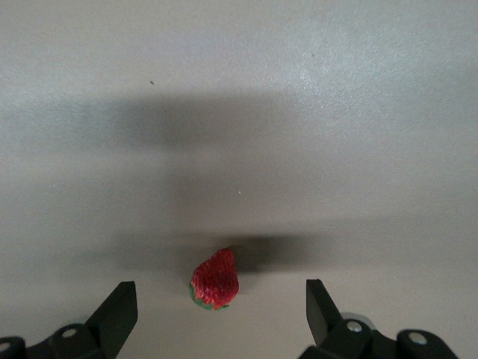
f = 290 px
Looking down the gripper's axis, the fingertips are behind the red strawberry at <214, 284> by 0.5 in.
